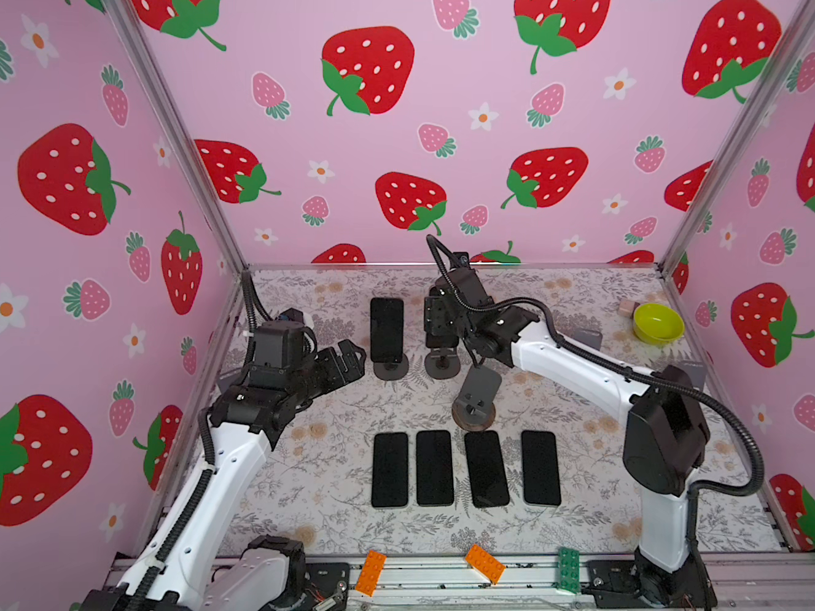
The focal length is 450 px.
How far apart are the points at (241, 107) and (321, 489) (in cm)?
78.5
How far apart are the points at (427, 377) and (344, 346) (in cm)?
34.3
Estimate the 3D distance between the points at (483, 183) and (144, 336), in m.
0.796
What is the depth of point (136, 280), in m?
0.844
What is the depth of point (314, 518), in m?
0.830
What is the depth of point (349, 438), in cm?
92.7
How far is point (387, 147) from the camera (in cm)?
100.1
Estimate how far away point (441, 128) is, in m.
0.973
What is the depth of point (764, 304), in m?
0.910
